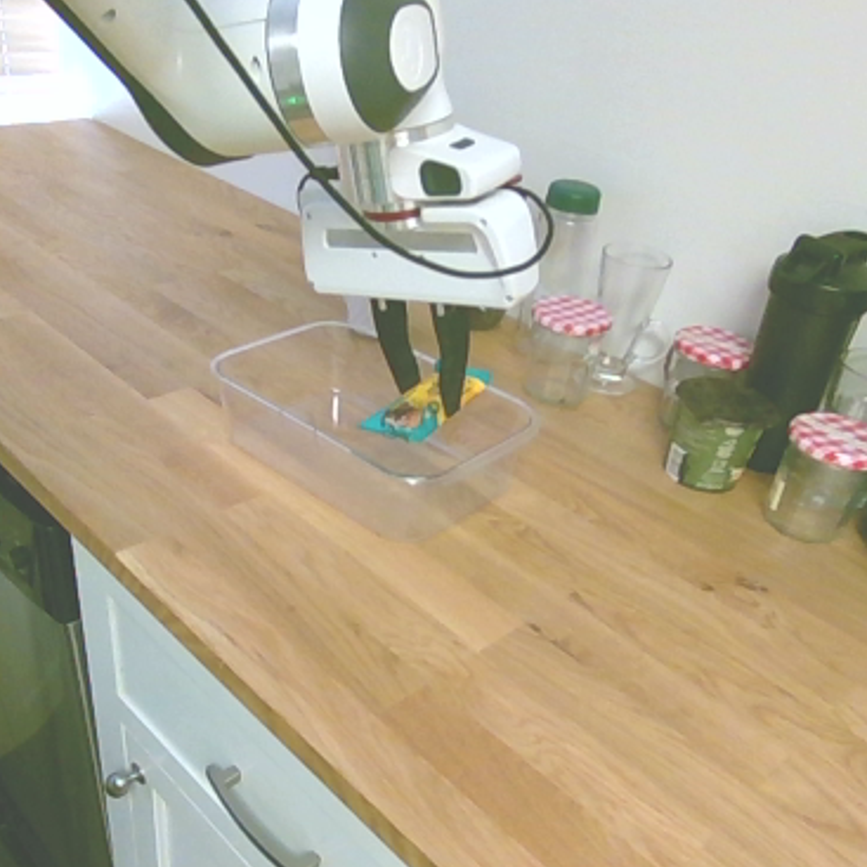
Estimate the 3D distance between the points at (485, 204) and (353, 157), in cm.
9.9
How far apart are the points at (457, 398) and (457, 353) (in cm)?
4.1
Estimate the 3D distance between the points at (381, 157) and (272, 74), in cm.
11.4
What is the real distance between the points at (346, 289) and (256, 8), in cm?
23.8
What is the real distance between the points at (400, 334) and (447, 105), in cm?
17.3
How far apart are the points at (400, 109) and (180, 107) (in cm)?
13.4
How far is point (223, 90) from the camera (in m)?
0.540
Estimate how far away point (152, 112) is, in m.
0.560
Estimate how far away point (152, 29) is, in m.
0.513
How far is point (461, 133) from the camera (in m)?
0.644
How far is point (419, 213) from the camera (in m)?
0.653
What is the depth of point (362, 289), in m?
0.723
